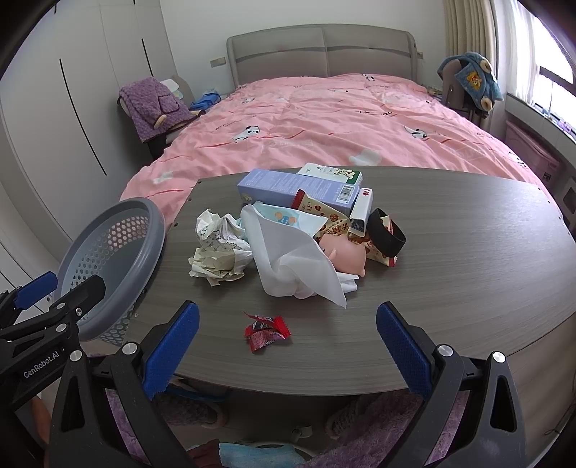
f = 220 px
### what depth is the bed at (324, 119) at
(in meters)
0.666 m or so.

### how much further back is the white-and-green carton at (331, 172) compared to the white tissue at (295, 259)
(in meters)
Something like 0.127 m.

### the depth at the red candy wrapper at (266, 331)? (in meters)
0.166 m or so.

### Which has the larger distance to the camera, the snack bag at (324, 212) or the surface at (247, 314)?
The snack bag at (324, 212) is further.

### The surface at (406, 81) is how far from the camera? (in meters)
I'd estimate 1.335 m.

### how much farther is the surface at (203, 70) compared to the surface at (149, 158)
(in meters)
It's 0.234 m deeper.

### Looking at this photo, what's the depth of the surface at (314, 322)? (in meters)
The surface at (314, 322) sits about 0.181 m away.

### How far away does the surface at (355, 320) sit from the point where this was shot? (in meters)
Its depth is about 0.176 m.

